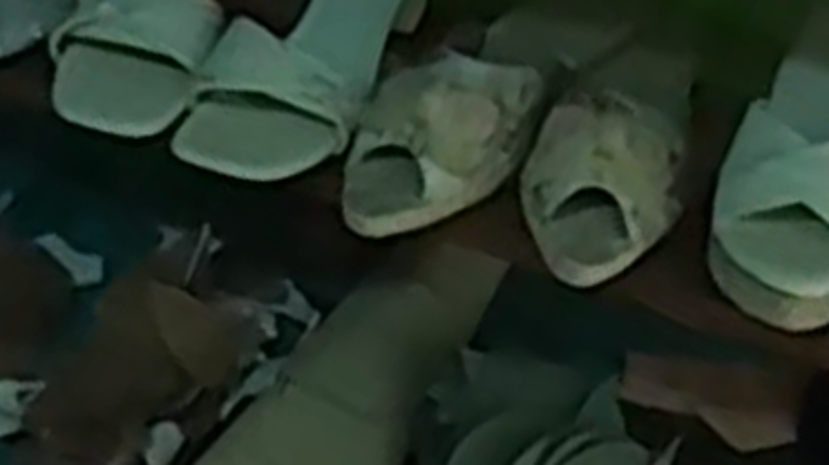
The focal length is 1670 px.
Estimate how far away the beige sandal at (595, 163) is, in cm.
96.2
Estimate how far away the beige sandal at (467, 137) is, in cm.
97.5
